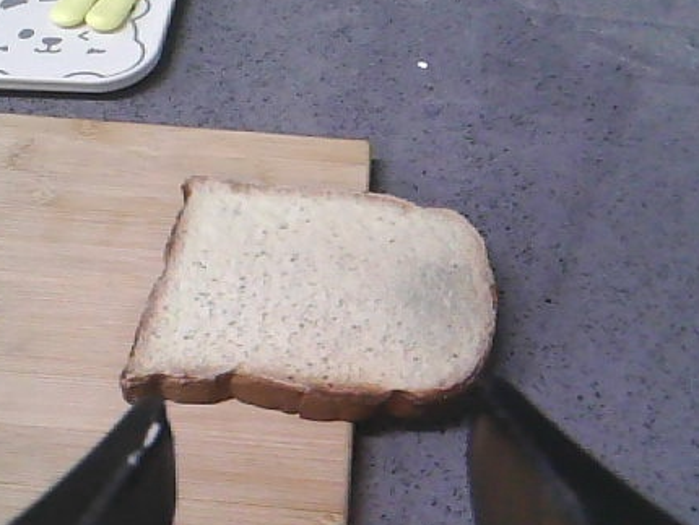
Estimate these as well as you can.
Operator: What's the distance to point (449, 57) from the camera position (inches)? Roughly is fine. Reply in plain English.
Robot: The depth of point (449, 57) is 19 in.
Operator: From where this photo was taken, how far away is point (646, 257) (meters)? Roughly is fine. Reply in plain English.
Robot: In camera coordinates, point (646, 257) has a depth of 0.39 m.
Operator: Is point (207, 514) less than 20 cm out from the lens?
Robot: no
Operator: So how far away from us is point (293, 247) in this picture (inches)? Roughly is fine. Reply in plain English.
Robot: The camera is separated from point (293, 247) by 13 in.
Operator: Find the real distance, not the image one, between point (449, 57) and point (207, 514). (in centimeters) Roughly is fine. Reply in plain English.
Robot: distance from point (449, 57) to point (207, 514) is roughly 32 cm
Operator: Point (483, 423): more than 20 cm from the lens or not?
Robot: no
